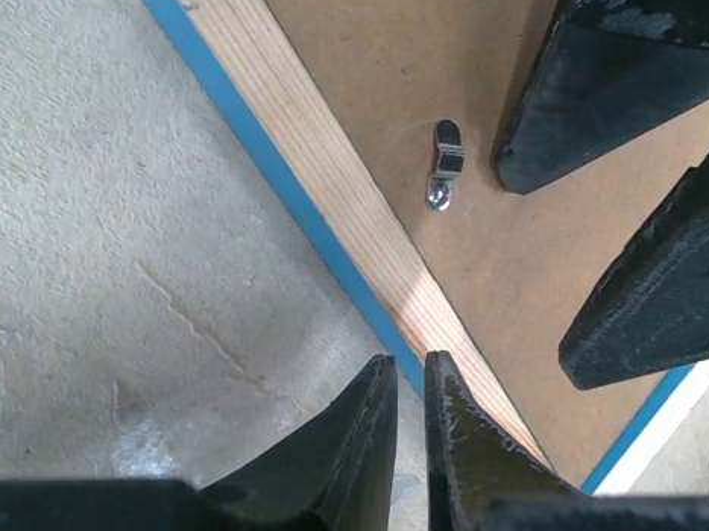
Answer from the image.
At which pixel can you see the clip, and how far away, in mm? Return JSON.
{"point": [444, 164], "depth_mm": 161}

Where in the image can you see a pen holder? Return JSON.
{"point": null}

